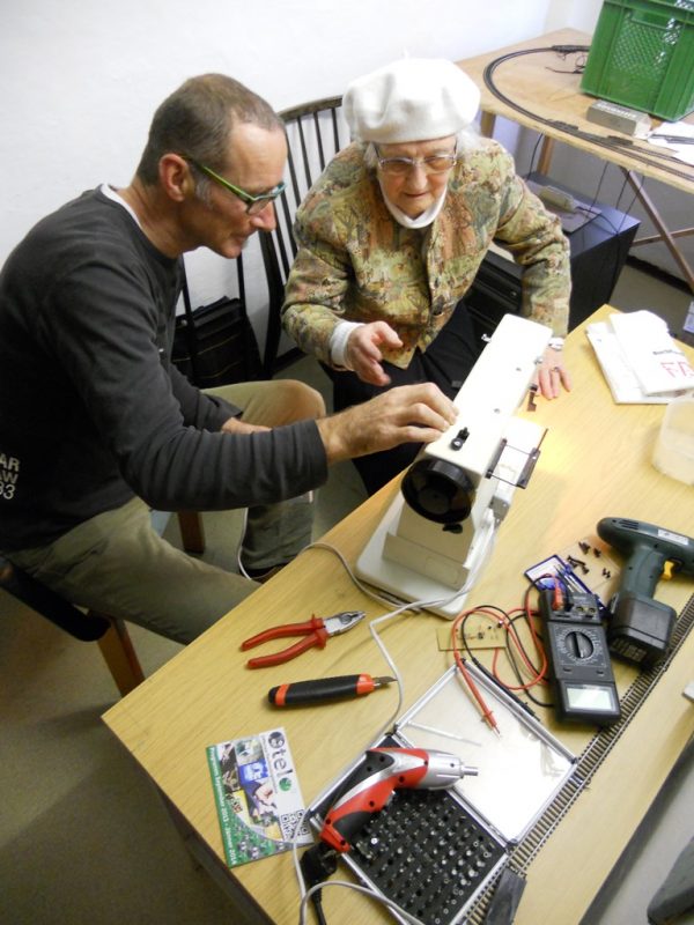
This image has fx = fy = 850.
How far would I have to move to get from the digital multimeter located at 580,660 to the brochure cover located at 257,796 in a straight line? 17.5 in
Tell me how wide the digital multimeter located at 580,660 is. 3.1 in
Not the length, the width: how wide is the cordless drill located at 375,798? 2.1 in
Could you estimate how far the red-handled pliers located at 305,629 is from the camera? 45.2 in
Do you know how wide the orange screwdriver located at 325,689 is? 1.1 in
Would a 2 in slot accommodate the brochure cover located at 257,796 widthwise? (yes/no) No
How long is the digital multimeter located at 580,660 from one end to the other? 7.2 in
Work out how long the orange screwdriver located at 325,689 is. 6.4 in
